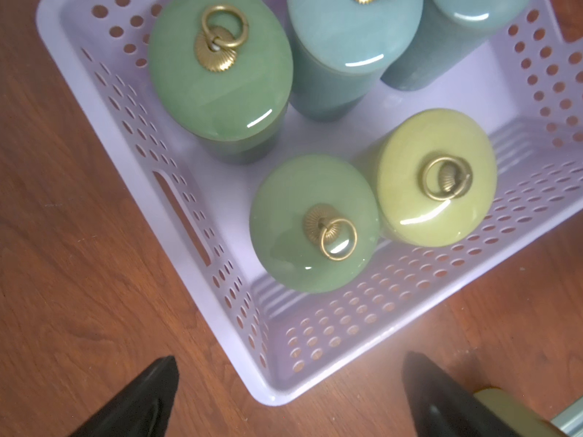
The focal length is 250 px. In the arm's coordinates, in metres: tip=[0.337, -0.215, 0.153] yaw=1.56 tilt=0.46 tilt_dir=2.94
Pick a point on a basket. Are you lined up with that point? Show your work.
Basket: pixel (556, 97)
Where the gripper would land: (279, 276)
Offset right in the picture ≈ 0.241 m
Offset up in the picture ≈ 0.151 m
Picture right, in the arm's axes = (cos(yaw), sin(yaw)) = (cos(1.56), sin(1.56)) = (0.011, 1.000)
Picture up, in the arm's axes = (-sin(yaw), cos(yaw)) = (-1.000, 0.011)
Move = offset right × picture right + offset up × picture up = 0.241 × (0.011, 1.000) + 0.151 × (-1.000, 0.011) = (-0.148, 0.243) m
New position = tip + move = (0.337, -0.215) + (-0.148, 0.243) = (0.189, 0.028) m
Distance to move = √((-0.148)² + 0.243²) = 0.285 m
Lined up (within 0.02 m)? 0.285 ≥ 0.02, so no
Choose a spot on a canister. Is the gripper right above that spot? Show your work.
Canister: pixel (221, 59)
Where the gripper would land: (279, 276)
Offset right in the picture ≈ -0.034 m
Offset up in the picture ≈ 0.130 m
Picture right, in the arm's axes = (cos(yaw), sin(yaw)) = (cos(1.56), sin(1.56)) = (0.011, 1.000)
Picture up, in the arm's axes = (-sin(yaw), cos(yaw)) = (-1.000, 0.011)
Move = offset right × picture right + offset up × picture up = -0.034 × (0.011, 1.000) + 0.130 × (-1.000, 0.011) = (-0.130, -0.033) m
New position = tip + move = (0.337, -0.215) + (-0.130, -0.033) = (0.207, -0.248) m
Distance to move = √((-0.130)² + (-0.033)²) = 0.134 m
Lined up (within 0.02 m)? 0.134 ≥ 0.02, so no
